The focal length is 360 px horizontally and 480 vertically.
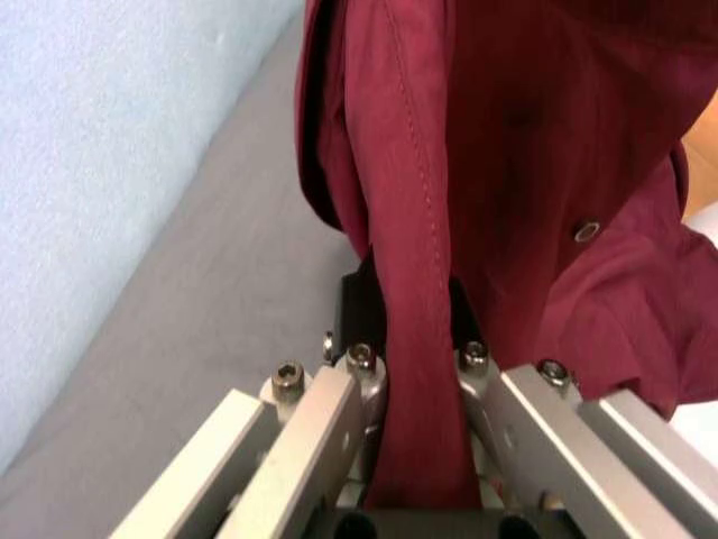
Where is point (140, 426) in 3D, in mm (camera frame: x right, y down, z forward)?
(-214, 117, 360)

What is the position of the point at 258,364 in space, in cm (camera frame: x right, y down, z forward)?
(-9.1, 6.7, 34.2)

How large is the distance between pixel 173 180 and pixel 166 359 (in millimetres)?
231

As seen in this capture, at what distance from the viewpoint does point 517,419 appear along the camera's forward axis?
7.9 cm

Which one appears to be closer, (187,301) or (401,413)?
(401,413)

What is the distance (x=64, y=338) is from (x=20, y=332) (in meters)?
0.042

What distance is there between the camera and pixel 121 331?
0.444 m

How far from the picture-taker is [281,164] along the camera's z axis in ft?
1.552

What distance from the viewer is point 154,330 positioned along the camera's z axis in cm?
41.9

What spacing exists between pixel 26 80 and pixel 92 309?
8.09 inches

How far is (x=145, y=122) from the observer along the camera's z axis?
484mm

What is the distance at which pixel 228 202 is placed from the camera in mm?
477

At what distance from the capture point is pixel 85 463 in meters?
0.367

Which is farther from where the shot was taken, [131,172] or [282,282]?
[131,172]

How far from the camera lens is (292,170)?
457mm

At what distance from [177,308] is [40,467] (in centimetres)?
19.4

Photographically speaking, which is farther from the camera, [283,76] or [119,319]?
[283,76]

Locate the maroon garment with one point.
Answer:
[516, 157]

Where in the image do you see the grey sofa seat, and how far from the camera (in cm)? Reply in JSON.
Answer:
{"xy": [201, 292], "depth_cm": 41.6}
